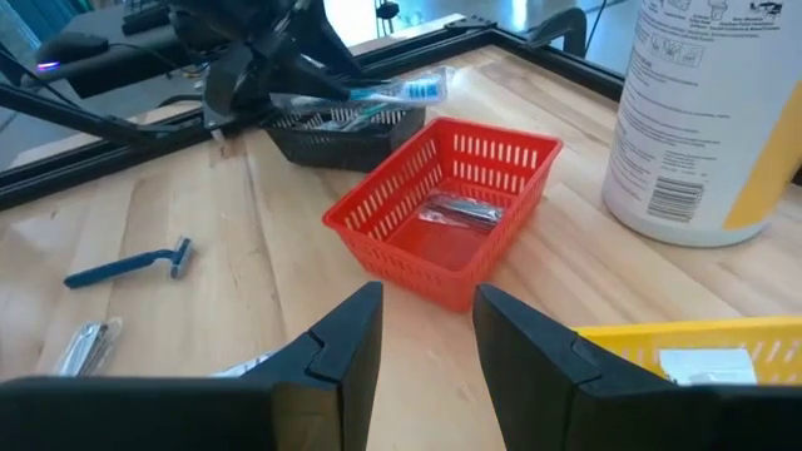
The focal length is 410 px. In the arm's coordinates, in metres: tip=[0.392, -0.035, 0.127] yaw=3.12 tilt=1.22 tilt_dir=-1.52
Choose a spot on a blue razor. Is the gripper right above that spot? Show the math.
Blue razor: at (88, 277)
Where the gripper would land: below the image
Error right in the image ≈ -0.311 m
Error up in the image ≈ 0.166 m
Image right, in the arm's axes = (cos(yaw), sin(yaw)) = (cos(3.12), sin(3.12)) = (-1.000, 0.022)
Image up, in the arm's axes = (-sin(yaw), cos(yaw)) = (-0.022, -1.000)
Move = error right · image right + error up · image up = -0.311 · (-1.000, 0.022) + 0.166 · (-0.022, -1.000) = (0.307, -0.173) m
New position = tip + move = (0.392, -0.035) + (0.307, -0.173) = (0.699, -0.208) m
Distance to move = √(0.307² + (-0.173)²) = 0.352 m
Lined up (within 0.02 m)? 0.352 ≥ 0.02, so no
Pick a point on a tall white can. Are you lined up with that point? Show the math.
Tall white can: at (706, 160)
Where the gripper would land: below the image
Error right in the image ≈ 0.157 m
Error up in the image ≈ 0.130 m
Image right, in the arm's axes = (cos(yaw), sin(yaw)) = (cos(3.12), sin(3.12)) = (-1.000, 0.022)
Image up, in the arm's axes = (-sin(yaw), cos(yaw)) = (-0.022, -1.000)
Move = error right · image right + error up · image up = 0.157 · (-1.000, 0.022) + 0.130 · (-0.022, -1.000) = (-0.160, -0.127) m
New position = tip + move = (0.392, -0.035) + (-0.160, -0.127) = (0.232, -0.162) m
Distance to move = √((-0.160)² + (-0.127)²) = 0.204 m
Lined up (within 0.02 m)? 0.204 ≥ 0.02, so no
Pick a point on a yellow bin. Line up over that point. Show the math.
Yellow bin: at (770, 336)
Where the gripper would land: below the image
Error right in the image ≈ 0.135 m
Error up in the image ≈ 0.031 m
Image right, in the arm's axes = (cos(yaw), sin(yaw)) = (cos(3.12), sin(3.12)) = (-1.000, 0.022)
Image up, in the arm's axes = (-sin(yaw), cos(yaw)) = (-0.022, -1.000)
Move = error right · image right + error up · image up = 0.135 · (-1.000, 0.022) + 0.031 · (-0.022, -1.000) = (-0.136, -0.028) m
New position = tip + move = (0.392, -0.035) + (-0.136, -0.028) = (0.256, -0.063) m
Distance to move = √((-0.136)² + (-0.028)²) = 0.139 m
Lined up before moving (within 0.02 m)? 0.139 ≥ 0.02, so no
